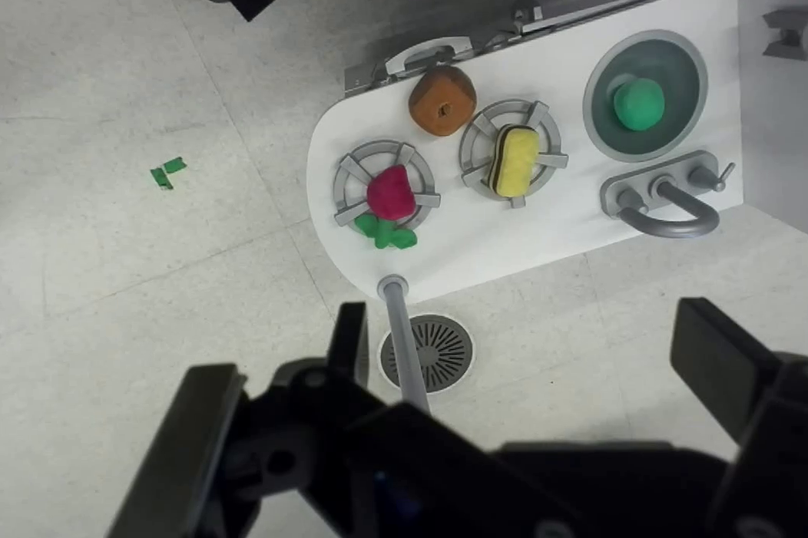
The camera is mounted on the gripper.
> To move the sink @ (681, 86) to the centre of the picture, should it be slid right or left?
left
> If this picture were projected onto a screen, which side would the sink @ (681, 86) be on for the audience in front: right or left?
right
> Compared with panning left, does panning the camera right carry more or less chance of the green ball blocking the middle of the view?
more
